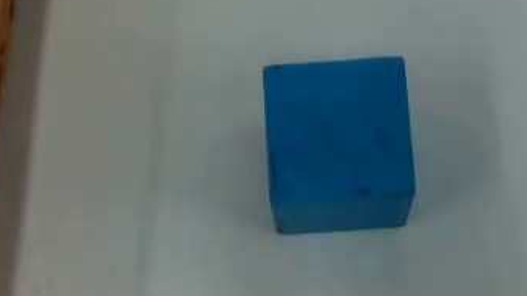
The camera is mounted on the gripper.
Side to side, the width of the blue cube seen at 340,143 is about 1.9in.
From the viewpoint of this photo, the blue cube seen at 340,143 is 12.6in away.
